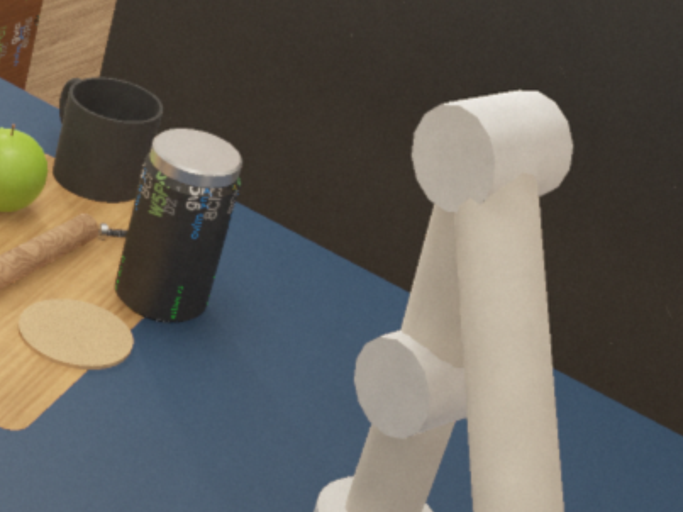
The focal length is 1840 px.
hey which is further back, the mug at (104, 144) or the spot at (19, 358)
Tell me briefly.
The mug at (104, 144) lies farther out.
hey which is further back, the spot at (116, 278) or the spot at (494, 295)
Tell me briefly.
The spot at (116, 278) lies farther out.
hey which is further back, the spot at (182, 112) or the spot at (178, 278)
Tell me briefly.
The spot at (182, 112) lies farther out.
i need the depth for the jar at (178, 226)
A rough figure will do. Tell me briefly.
Depth: 5 feet.
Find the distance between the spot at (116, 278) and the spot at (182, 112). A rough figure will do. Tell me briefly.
The distance is about 2 feet.
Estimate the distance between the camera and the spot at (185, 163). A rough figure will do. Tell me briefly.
It's roughly 5 feet from the lens.
